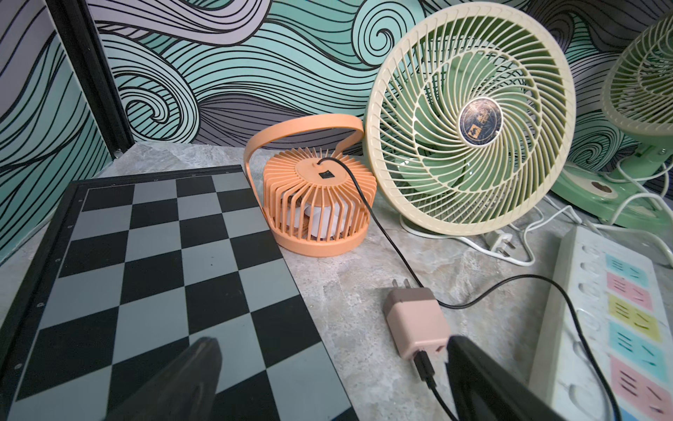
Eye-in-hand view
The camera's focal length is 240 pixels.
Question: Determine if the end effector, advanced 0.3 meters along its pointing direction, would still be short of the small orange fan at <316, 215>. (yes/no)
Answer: No.

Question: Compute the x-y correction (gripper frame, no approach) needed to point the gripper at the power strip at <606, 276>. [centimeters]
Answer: Move the gripper 28.8 centimeters right and 7.9 centimeters down.

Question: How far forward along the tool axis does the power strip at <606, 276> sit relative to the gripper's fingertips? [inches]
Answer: 5.1 inches from the fingertips.

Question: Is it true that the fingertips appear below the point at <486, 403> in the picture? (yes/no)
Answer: No.

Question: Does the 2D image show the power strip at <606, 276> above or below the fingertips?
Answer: The power strip at <606, 276> appears above the fingertips in the 2D image.

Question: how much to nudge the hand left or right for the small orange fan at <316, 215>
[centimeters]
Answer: 1.6 centimeters left or so.

